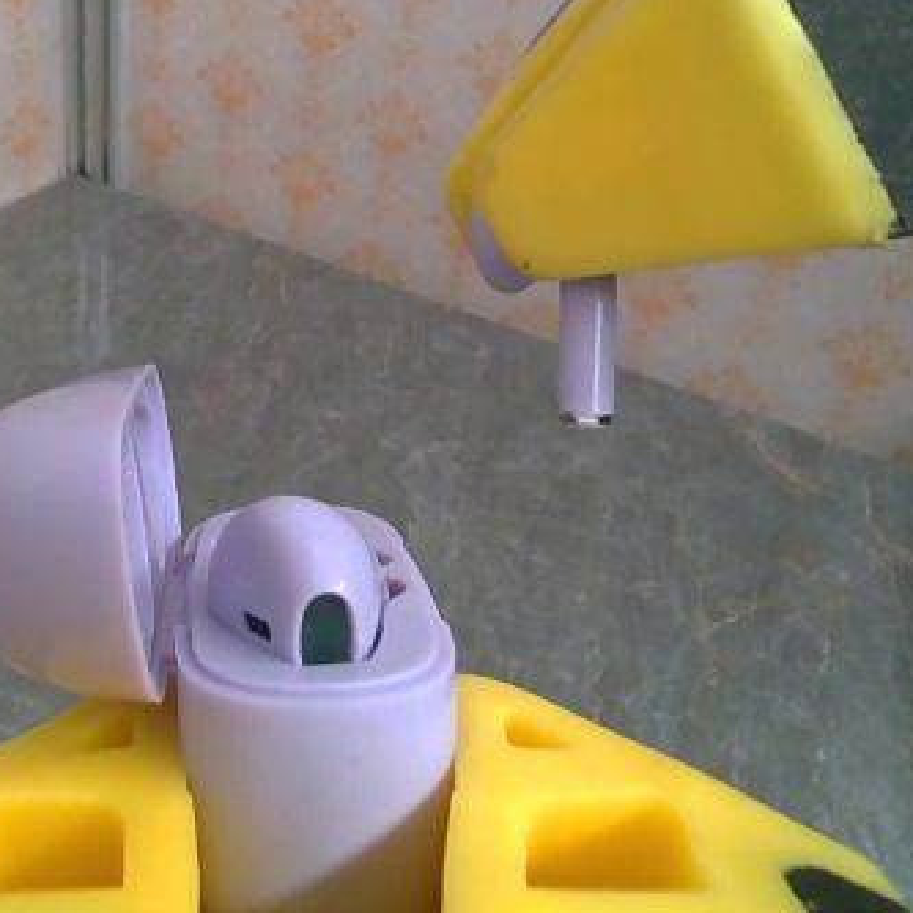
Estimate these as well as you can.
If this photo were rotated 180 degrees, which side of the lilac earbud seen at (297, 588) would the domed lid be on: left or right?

Right.

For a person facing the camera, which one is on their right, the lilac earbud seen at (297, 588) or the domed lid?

The domed lid.

